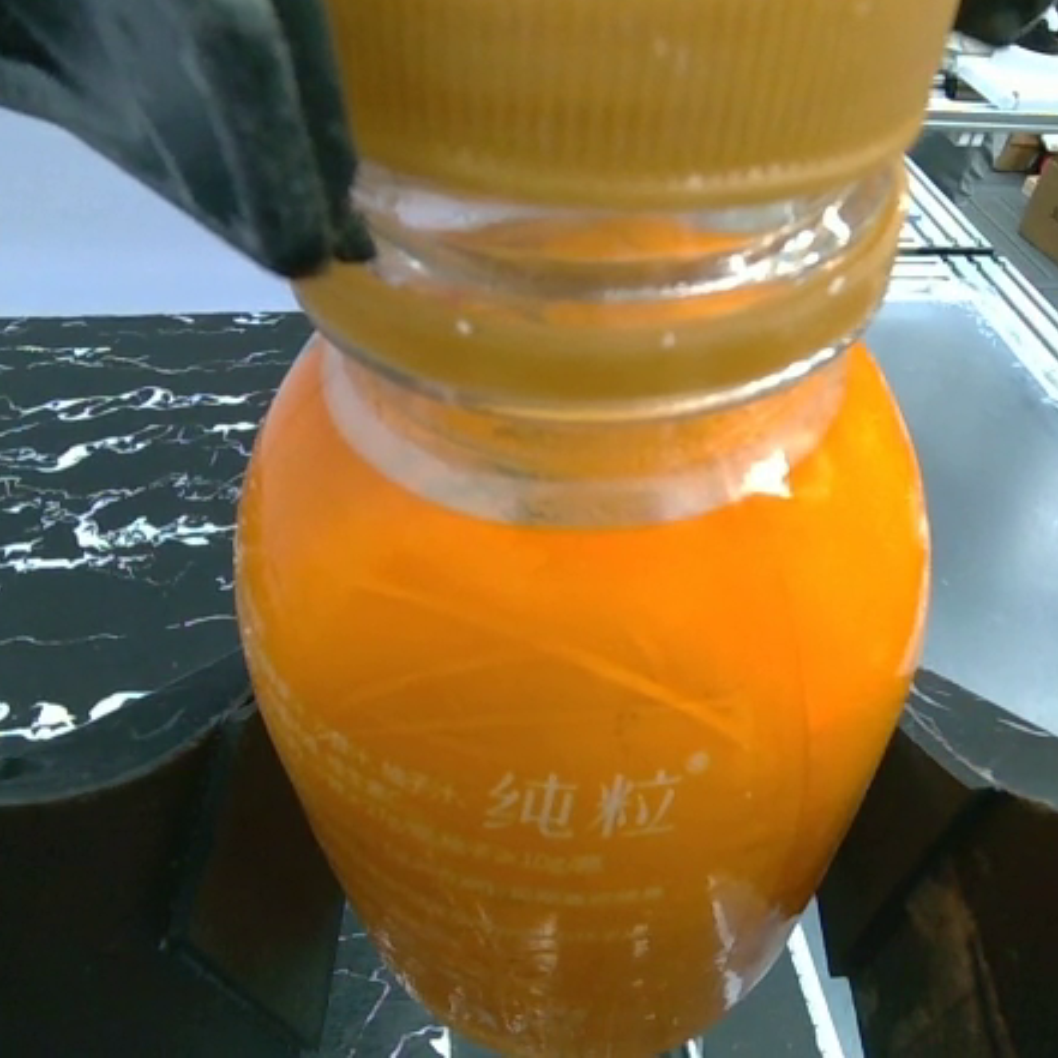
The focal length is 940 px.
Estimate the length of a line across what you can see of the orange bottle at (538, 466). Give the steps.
Physical size: about 5.8 cm
Endpoints: (257, 446), (920, 494)
Size in the image = sqrt((920 - 257)^2 + (494 - 446)^2) = 665 px
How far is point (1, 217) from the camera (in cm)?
74.4
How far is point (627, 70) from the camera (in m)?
0.045
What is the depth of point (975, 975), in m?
0.077
